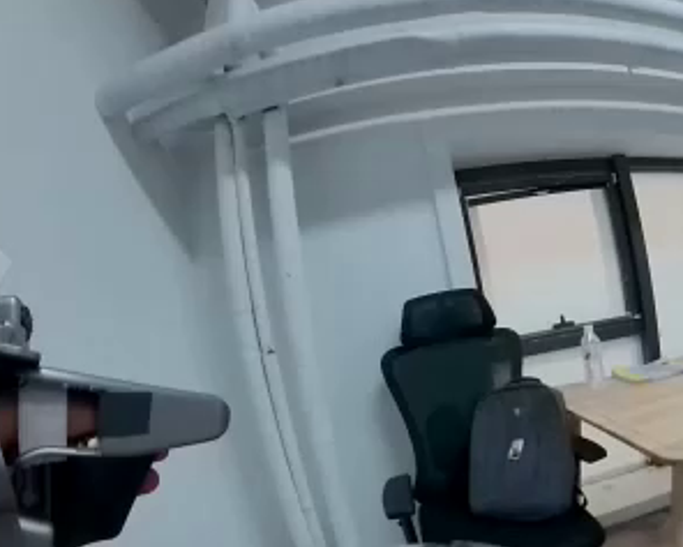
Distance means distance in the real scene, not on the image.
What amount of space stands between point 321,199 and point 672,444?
4.705ft

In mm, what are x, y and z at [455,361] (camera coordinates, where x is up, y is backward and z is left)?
(-306, -1177, -402)

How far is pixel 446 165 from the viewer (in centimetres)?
141.6

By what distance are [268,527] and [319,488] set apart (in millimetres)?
439

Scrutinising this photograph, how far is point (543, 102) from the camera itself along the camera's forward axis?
140.1 centimetres

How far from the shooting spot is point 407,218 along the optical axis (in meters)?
1.42

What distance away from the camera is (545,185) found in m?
1.57

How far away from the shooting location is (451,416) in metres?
1.11

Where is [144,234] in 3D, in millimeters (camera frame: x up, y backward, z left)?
(170, -1342, 738)

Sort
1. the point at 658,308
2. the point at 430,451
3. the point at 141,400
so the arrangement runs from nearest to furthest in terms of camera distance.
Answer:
the point at 141,400 → the point at 430,451 → the point at 658,308

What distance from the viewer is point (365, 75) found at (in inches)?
48.28

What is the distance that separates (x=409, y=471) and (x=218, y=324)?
3.298 ft

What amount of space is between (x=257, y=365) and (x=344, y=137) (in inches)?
38.80

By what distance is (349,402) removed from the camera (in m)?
1.33

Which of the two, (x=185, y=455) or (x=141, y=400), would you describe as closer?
(x=141, y=400)

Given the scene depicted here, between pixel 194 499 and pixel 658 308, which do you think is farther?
pixel 658 308

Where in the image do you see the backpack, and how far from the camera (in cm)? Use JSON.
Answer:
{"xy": [515, 451], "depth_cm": 86.2}

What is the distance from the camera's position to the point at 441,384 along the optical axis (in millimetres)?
1157
